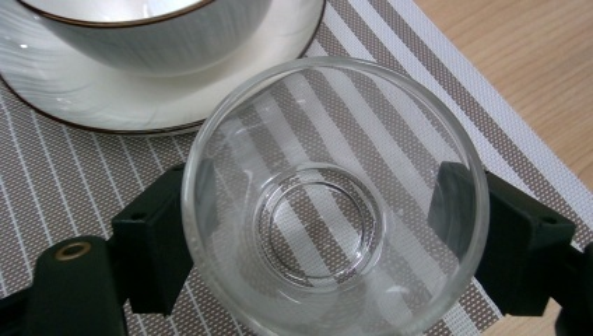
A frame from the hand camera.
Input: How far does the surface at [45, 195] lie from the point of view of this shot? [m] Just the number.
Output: 0.159
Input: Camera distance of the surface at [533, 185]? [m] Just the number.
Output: 0.159
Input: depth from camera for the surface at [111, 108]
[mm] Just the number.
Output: 159
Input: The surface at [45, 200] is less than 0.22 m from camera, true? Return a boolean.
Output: true
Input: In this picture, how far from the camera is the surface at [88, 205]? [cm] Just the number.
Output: 15.7
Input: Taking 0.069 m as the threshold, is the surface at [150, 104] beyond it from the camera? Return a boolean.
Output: true
